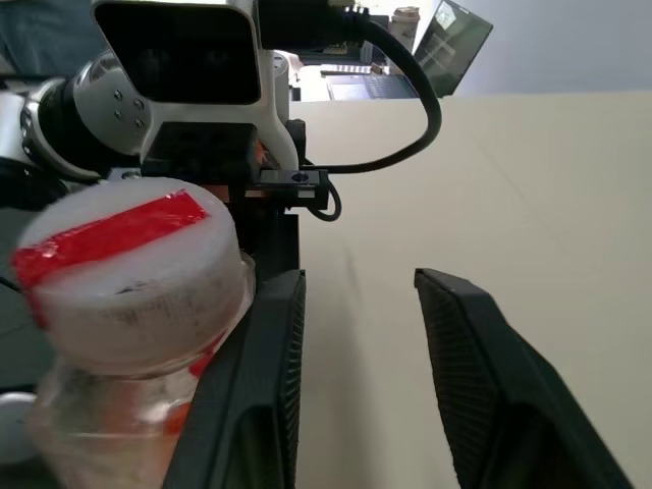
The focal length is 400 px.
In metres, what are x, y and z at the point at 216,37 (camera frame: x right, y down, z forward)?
(-0.034, -0.066, 0.127)

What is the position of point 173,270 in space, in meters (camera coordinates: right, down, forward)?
(-0.029, 0.005, 0.077)

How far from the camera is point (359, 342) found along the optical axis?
0.30 meters

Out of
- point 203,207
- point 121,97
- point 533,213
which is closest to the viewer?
point 203,207

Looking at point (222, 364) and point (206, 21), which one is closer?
point (222, 364)

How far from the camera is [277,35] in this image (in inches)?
5.05

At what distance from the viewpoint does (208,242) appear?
84mm

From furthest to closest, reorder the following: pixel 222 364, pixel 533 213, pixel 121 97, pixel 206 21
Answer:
pixel 533 213
pixel 121 97
pixel 206 21
pixel 222 364

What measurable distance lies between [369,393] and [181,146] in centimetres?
19.6

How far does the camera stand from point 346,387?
26.8cm

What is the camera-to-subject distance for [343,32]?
5.04 inches

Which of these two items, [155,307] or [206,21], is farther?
[206,21]

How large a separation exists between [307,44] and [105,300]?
0.333 feet

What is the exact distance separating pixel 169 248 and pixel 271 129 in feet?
0.32

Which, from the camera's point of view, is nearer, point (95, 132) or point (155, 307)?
point (155, 307)

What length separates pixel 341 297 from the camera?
1.084ft

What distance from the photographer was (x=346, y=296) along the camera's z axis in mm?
332

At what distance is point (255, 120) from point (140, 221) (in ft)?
0.28

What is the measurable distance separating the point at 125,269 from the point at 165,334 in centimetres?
1.5

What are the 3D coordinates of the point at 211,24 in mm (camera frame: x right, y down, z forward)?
(-34, -68, 123)

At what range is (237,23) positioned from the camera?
4.85 inches

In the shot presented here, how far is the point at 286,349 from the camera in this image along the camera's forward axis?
2.58 inches

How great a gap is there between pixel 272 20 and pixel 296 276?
89 mm
